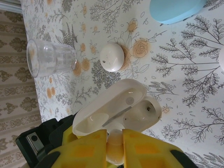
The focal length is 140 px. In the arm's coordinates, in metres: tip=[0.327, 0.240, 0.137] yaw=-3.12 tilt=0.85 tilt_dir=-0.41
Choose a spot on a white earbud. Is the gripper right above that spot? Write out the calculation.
White earbud: at (115, 148)
Spot straight below the gripper: (114, 136)
Offset right in the image ≈ 0.006 m
Offset up in the image ≈ -0.005 m
Image right, in the arm's axes = (cos(yaw), sin(yaw)) = (cos(-3.12), sin(-3.12)) = (-1.000, -0.022)
Image up, in the arm's axes = (-sin(yaw), cos(yaw)) = (0.022, -1.000)
Move = offset right × image right + offset up × image up = 0.006 × (-1.000, -0.022) + (-0.005) × (0.022, -1.000) = (-0.006, 0.005) m
Goal = tip + move = (0.327, 0.240) + (-0.006, 0.005) = (0.321, 0.245) m
Distance to move = √((-0.006)² + 0.005²) = 0.008 m
Lined up (within 0.02 m)? 0.008 < 0.02, so yes
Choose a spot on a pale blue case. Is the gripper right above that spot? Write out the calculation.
Pale blue case: at (175, 10)
Spot straight below the gripper: (114, 136)
Offset right in the image ≈ 0.000 m
Offset up in the image ≈ 0.106 m
Image right, in the arm's axes = (cos(yaw), sin(yaw)) = (cos(-3.12), sin(-3.12)) = (-1.000, -0.022)
Image up, in the arm's axes = (-sin(yaw), cos(yaw)) = (0.022, -1.000)
Move = offset right × image right + offset up × image up = 0.000 × (-1.000, -0.022) + 0.106 × (0.022, -1.000) = (0.002, -0.106) m
Goal = tip + move = (0.327, 0.240) + (0.002, -0.106) = (0.329, 0.134) m
Distance to move = √(0.002² + (-0.106)²) = 0.106 m
Lined up (within 0.02 m)? 0.106 ≥ 0.02, so no
